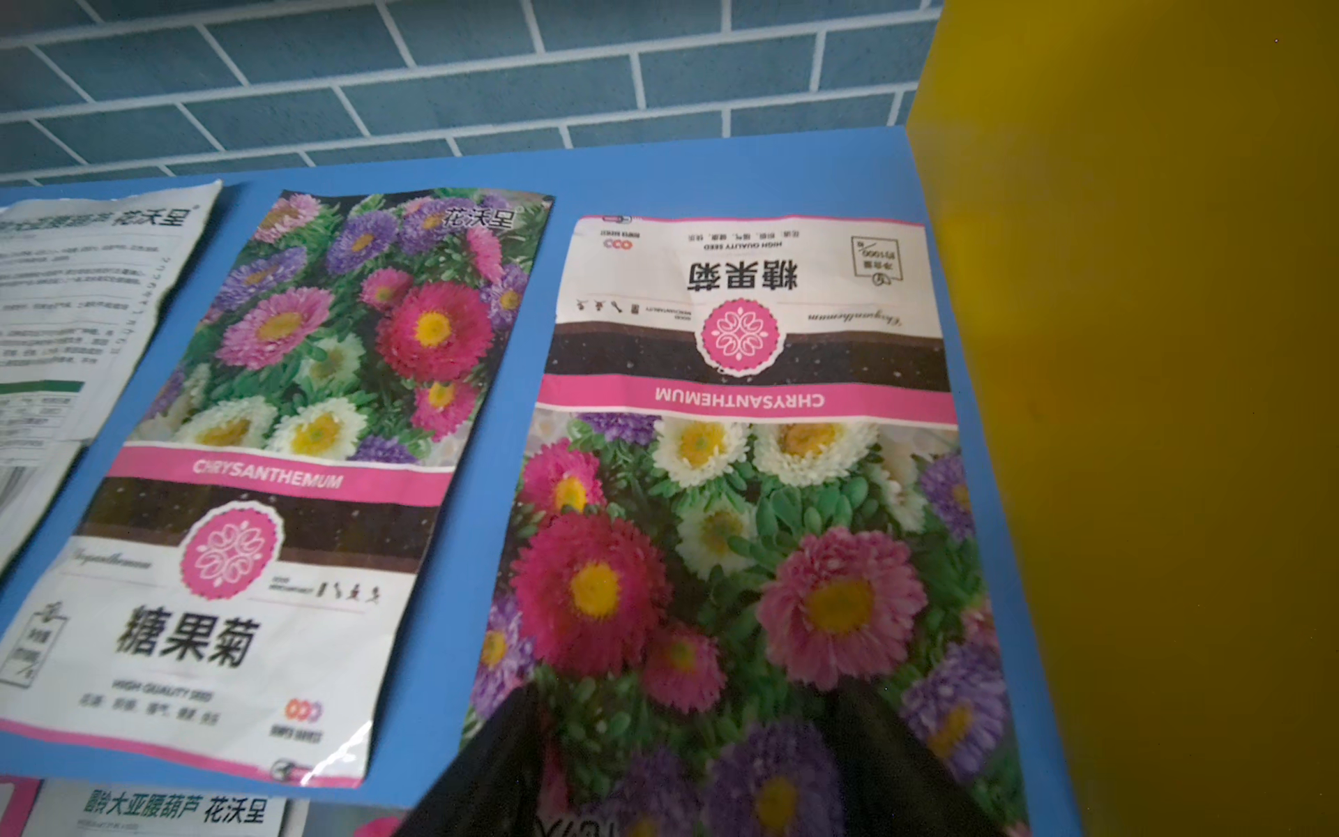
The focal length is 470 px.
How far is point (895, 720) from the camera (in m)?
0.077
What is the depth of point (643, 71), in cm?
32.9
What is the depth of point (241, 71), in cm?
32.9
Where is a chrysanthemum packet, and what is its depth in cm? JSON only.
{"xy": [202, 635], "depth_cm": 11.7}
